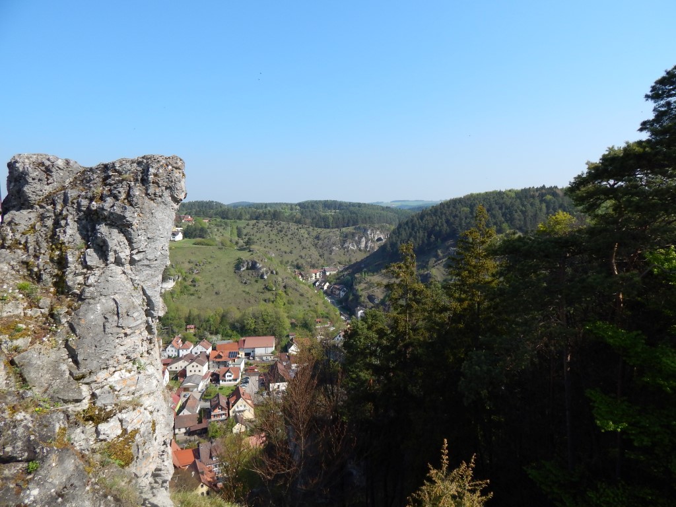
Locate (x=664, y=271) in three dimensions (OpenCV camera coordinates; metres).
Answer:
(6.98, 0.39, 7.61)

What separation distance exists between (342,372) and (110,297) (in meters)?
17.3

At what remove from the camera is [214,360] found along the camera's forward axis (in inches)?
2559

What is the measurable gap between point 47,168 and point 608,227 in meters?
12.5

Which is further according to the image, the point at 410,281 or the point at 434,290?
the point at 434,290

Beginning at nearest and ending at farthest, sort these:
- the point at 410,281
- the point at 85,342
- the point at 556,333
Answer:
the point at 85,342 → the point at 556,333 → the point at 410,281

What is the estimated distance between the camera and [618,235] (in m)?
8.67

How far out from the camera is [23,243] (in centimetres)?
625

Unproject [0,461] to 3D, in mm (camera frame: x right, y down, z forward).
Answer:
(-4189, 2584, 4418)

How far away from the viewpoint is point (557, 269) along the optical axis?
9930 mm

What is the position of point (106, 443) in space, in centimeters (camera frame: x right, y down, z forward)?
(-357, 294, 550)

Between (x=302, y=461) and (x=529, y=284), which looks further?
(x=302, y=461)

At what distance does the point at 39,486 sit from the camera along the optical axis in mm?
4508

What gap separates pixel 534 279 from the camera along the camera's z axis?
9.86 metres

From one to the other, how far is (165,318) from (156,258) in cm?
7703

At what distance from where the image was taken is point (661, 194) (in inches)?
326

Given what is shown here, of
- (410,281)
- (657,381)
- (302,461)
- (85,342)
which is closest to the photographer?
(85,342)

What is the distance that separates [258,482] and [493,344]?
15.7 m

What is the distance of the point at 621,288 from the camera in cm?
809

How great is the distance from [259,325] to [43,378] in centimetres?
7463

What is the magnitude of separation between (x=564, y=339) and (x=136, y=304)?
9.86 metres

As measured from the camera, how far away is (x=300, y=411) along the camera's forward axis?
13070 millimetres

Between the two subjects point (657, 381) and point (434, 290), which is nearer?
point (657, 381)
